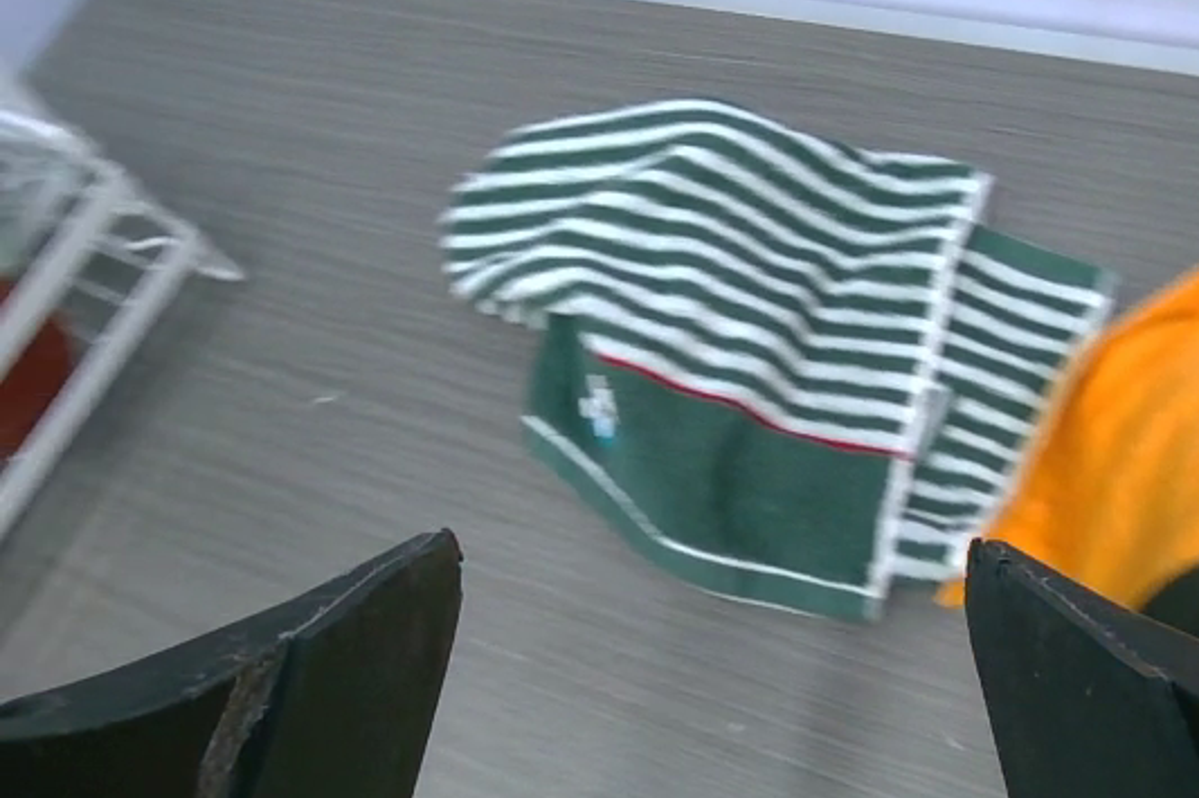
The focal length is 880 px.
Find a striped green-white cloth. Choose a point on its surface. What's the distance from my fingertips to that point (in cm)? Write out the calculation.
Where the fingertips would meet: pixel (706, 557), depth: about 14.9 cm
Striped green-white cloth: pixel (801, 367), depth: about 44.0 cm
Forward = object depth - fingertip depth = 44.0 - 14.9 = 29.1 cm
Right of the fingertips: about 4.2 cm
Down from the fingertips: about -5.9 cm
Total distance = sqrt(forward^2 + right^2 + down^2) = sqrt(29.1^2 + 4.2^2 + (-5.9)^2) = 30.0 cm
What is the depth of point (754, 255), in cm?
43.8
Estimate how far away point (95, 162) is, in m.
0.46
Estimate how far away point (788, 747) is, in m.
0.39
